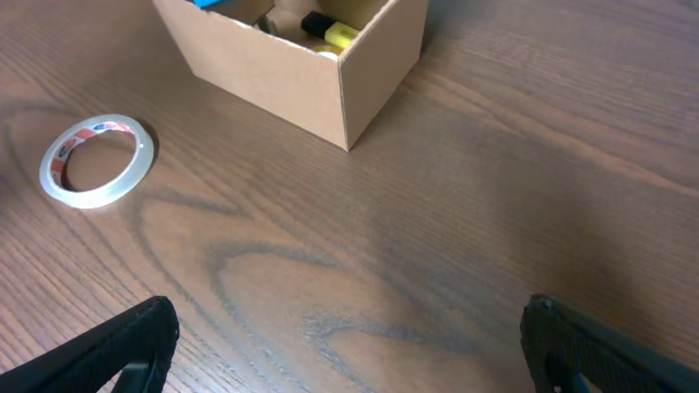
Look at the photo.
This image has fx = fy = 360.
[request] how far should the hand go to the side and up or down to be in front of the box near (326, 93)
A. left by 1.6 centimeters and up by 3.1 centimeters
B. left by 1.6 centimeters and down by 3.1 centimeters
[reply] A
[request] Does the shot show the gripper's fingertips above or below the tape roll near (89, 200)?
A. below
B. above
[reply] A
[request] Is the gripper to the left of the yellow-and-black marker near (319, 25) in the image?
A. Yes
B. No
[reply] B
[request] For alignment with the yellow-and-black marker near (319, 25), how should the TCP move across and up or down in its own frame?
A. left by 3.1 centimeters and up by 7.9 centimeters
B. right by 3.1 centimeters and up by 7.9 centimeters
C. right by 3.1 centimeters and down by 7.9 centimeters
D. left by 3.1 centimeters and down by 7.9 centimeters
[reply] A
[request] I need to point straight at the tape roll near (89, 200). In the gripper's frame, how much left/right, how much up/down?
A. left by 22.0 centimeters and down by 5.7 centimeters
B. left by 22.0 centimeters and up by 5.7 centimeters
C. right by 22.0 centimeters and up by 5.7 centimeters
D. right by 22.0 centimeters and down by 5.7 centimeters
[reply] A
